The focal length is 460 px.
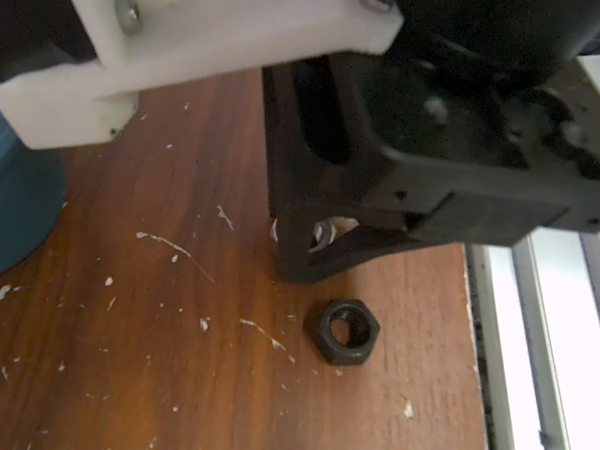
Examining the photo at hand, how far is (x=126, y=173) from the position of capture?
0.20 m

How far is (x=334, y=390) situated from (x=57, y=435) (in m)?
0.10

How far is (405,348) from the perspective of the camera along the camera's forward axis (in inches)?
7.37

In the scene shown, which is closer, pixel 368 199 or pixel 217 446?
pixel 368 199

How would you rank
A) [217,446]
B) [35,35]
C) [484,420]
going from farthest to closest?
[484,420] → [217,446] → [35,35]

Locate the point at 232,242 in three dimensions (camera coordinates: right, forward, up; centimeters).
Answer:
(-3.0, 19.7, -0.8)

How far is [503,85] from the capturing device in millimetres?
108

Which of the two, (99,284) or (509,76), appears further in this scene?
(99,284)

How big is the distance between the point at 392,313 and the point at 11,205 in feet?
0.48

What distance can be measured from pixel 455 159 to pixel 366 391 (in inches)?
4.30

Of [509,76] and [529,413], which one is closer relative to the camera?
[509,76]

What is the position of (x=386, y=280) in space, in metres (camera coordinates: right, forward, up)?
(0.033, 0.199, -0.021)

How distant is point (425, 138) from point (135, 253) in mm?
136

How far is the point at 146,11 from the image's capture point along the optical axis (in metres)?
0.10

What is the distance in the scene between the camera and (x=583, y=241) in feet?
0.74

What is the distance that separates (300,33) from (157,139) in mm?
140

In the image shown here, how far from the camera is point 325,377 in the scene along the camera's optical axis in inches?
6.95

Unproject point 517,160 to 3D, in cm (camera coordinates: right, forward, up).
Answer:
(4.1, 10.0, 1.2)

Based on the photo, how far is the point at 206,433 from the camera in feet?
0.52

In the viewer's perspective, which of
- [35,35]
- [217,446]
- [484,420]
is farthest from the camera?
[484,420]

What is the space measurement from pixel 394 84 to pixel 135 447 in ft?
0.45

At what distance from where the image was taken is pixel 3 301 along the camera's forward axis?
0.553 ft

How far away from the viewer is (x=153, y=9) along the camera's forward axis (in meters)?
0.10
